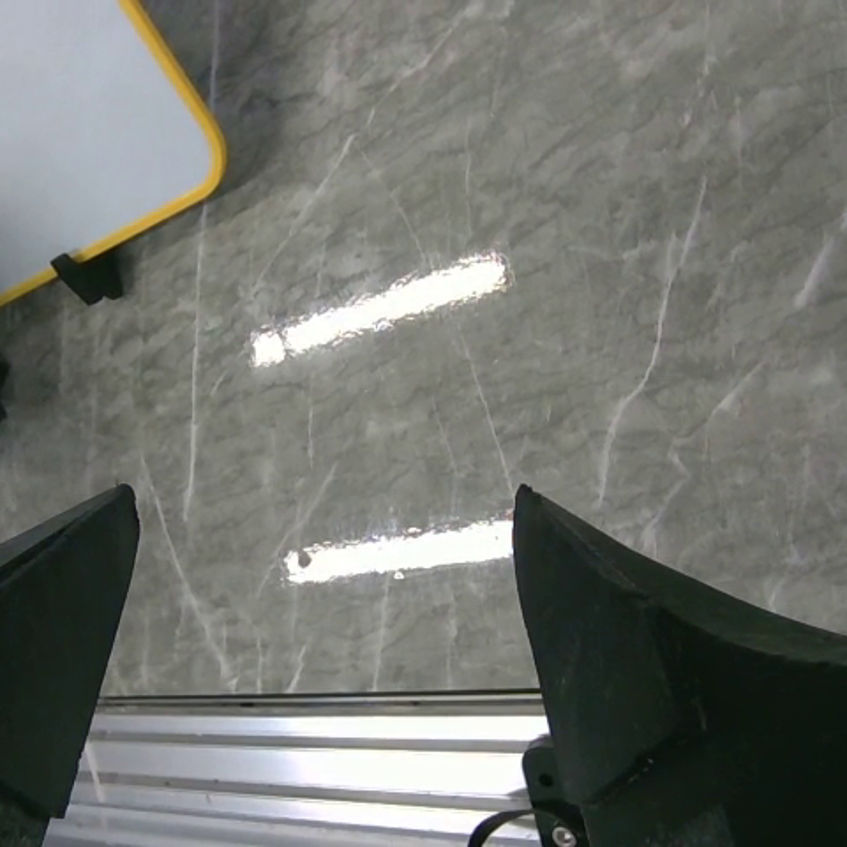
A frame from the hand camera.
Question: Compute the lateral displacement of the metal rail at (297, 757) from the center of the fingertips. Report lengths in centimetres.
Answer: 2.1 to the left

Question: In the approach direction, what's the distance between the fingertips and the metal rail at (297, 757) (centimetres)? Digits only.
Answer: 1.9

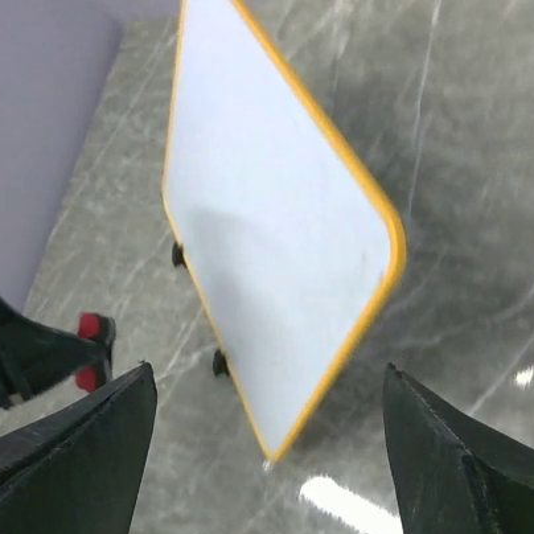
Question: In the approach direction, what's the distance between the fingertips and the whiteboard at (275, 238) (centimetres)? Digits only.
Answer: 19.8

